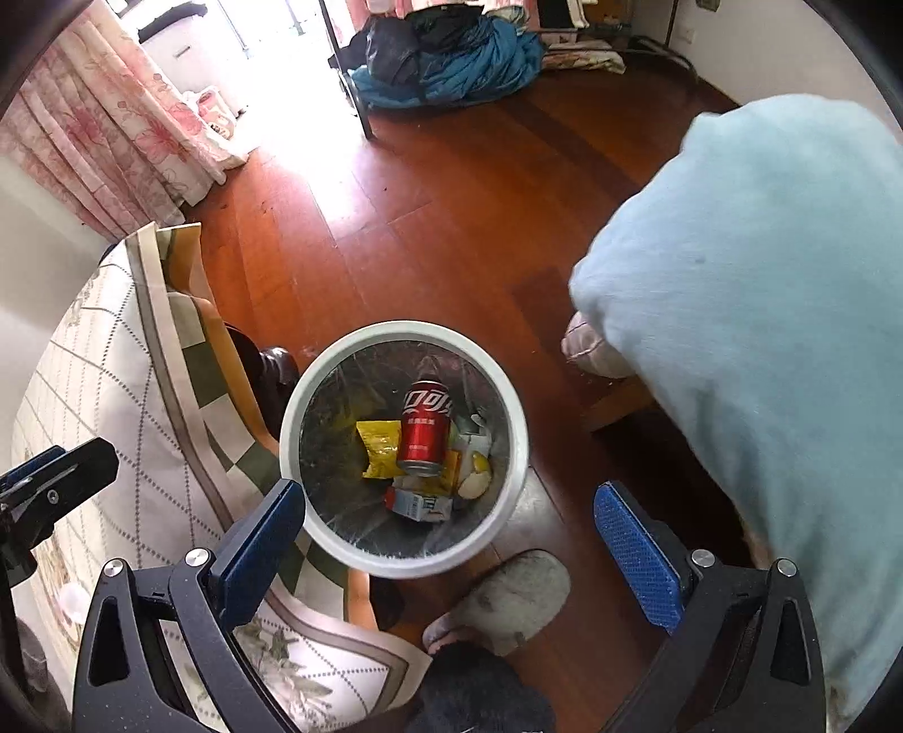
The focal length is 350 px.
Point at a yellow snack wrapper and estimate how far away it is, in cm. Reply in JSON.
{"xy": [380, 449], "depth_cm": 43.9}
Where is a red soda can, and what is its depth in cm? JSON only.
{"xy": [425, 430], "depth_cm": 40.0}
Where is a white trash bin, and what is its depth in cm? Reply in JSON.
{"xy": [511, 412], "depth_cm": 29.3}
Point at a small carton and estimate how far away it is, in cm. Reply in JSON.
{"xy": [421, 503], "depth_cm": 38.5}
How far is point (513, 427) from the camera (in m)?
0.289
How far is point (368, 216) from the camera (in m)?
0.724
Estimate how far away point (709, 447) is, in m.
0.117
